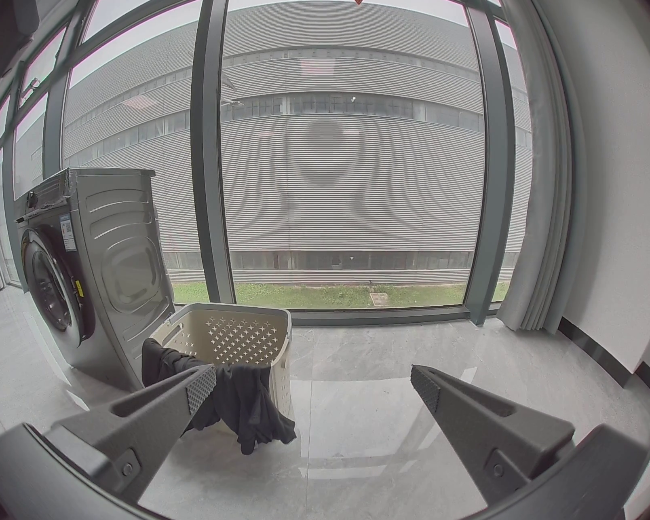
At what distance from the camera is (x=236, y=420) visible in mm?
409

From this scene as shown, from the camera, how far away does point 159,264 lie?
0.736m

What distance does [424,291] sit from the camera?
118.1 cm

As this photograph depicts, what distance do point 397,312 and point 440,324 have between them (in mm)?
267

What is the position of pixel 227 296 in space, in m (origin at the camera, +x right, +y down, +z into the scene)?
(-0.524, 0.202, 1.059)

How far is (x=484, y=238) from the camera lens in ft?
3.399

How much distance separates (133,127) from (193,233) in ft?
2.486

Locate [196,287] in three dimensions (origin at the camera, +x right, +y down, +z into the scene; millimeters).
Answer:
(-756, 162, 1101)

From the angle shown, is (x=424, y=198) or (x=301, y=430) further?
(x=424, y=198)

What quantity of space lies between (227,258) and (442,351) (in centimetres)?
119.1

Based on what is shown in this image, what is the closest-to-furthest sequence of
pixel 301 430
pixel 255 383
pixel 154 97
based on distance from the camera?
pixel 255 383 < pixel 301 430 < pixel 154 97

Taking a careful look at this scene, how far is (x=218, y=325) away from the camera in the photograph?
25.54 inches

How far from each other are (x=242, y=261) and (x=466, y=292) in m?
1.351

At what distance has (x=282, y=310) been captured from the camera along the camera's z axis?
0.616 m

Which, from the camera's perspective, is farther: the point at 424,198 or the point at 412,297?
the point at 412,297

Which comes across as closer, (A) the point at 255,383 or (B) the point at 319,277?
(A) the point at 255,383

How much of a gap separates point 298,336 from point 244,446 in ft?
2.062

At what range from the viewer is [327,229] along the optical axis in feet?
3.428

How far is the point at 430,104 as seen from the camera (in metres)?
0.860

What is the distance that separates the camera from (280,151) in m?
0.913

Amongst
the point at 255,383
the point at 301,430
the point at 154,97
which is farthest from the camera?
the point at 154,97

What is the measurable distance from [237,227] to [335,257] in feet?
1.728

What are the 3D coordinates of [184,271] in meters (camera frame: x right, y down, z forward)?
(-0.815, 0.069, 1.068)
